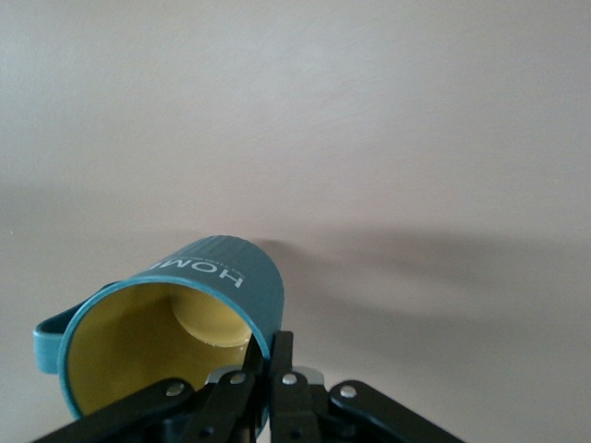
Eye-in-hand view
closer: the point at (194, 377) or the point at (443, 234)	the point at (194, 377)
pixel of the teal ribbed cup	(198, 305)
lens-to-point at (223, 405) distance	10.2 centimeters
